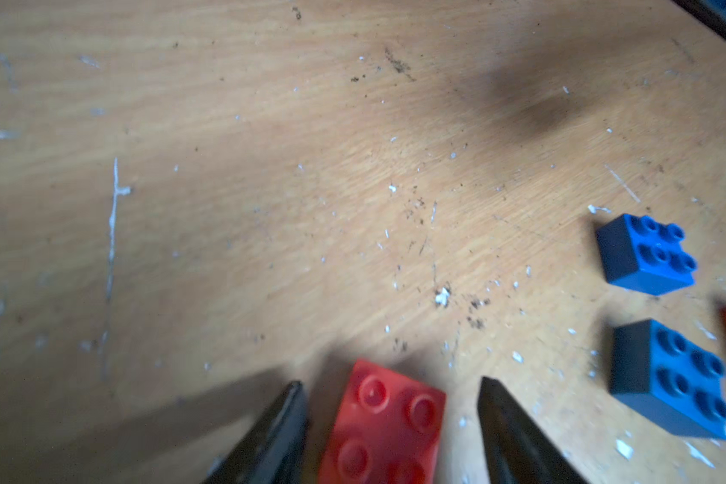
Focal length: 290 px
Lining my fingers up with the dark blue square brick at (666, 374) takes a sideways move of 10.9 cm right.
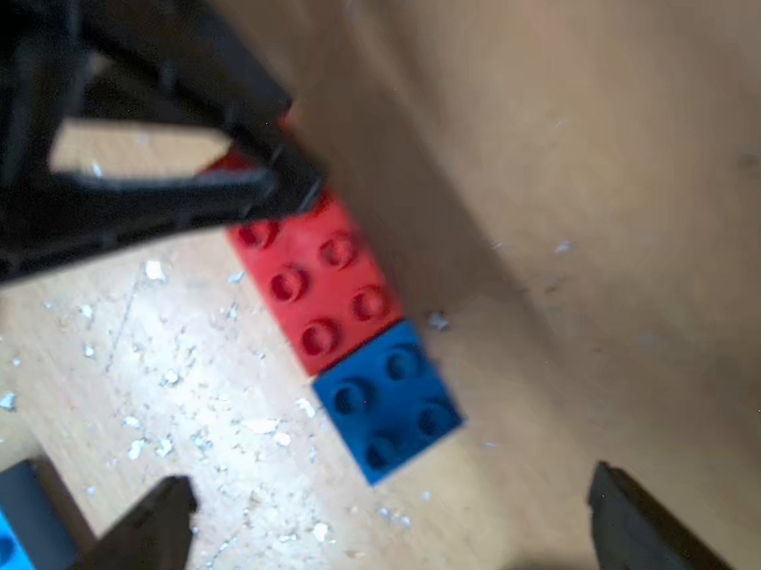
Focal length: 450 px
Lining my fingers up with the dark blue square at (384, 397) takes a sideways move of 0.1 cm right.
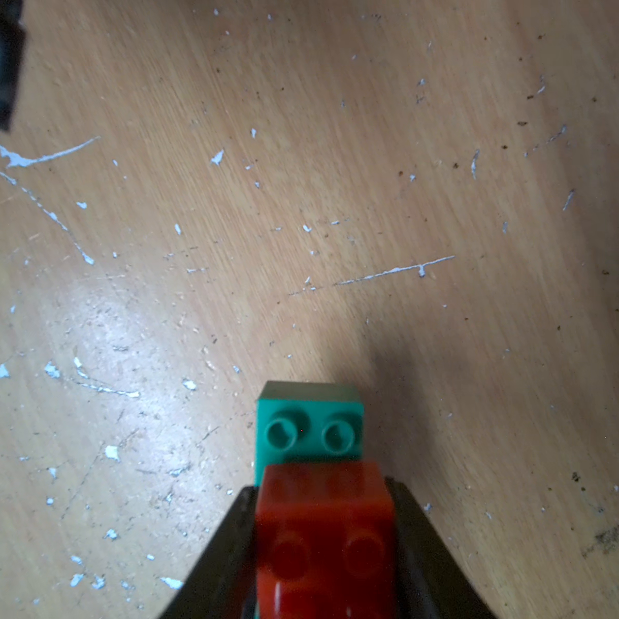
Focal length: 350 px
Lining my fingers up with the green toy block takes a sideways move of 0.1 cm left.
